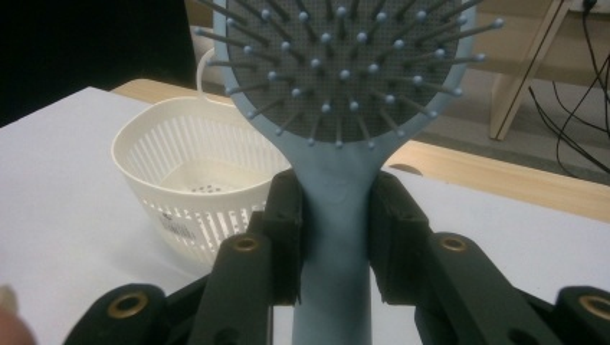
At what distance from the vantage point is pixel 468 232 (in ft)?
0.99

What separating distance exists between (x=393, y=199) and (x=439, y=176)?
1.148 ft

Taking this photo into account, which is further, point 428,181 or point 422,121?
point 428,181

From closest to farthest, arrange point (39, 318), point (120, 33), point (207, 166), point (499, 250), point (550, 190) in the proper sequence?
point (39, 318), point (499, 250), point (207, 166), point (550, 190), point (120, 33)

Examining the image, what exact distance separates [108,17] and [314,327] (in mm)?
1533

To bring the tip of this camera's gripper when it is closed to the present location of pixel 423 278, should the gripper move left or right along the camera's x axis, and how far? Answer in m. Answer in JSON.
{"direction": "right", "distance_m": 0.019}

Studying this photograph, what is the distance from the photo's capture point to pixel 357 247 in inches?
3.58

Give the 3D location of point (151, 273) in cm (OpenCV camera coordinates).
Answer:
(-13.5, 9.0, 27.4)

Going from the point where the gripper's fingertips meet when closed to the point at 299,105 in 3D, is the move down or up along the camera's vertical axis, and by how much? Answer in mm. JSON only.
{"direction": "up", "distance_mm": 24}

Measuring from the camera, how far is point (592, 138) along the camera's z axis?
1.55 metres

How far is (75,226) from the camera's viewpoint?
31.8 cm

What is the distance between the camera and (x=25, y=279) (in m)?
0.27

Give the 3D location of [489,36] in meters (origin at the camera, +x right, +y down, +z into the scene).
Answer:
(0.799, -0.585, 1.337)

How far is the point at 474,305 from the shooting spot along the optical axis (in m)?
0.05

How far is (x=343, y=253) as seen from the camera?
90 mm

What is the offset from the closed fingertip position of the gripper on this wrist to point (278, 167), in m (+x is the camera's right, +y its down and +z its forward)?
(-0.034, -0.011, 0.195)

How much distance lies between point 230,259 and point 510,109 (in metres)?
1.71

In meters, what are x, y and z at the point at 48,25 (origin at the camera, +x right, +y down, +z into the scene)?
(-0.856, -0.493, 1.039)

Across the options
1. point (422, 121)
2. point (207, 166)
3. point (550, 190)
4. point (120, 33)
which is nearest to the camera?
point (422, 121)

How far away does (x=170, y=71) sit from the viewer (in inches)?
63.65

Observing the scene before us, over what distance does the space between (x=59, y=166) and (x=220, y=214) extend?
1.013 feet

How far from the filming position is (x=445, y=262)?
0.207 feet

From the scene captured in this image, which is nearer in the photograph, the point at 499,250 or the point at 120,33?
the point at 499,250

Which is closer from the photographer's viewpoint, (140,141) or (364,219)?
(364,219)

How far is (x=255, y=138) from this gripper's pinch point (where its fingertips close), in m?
0.20

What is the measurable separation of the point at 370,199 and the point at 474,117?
191.4cm

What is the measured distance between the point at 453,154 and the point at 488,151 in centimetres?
126.8
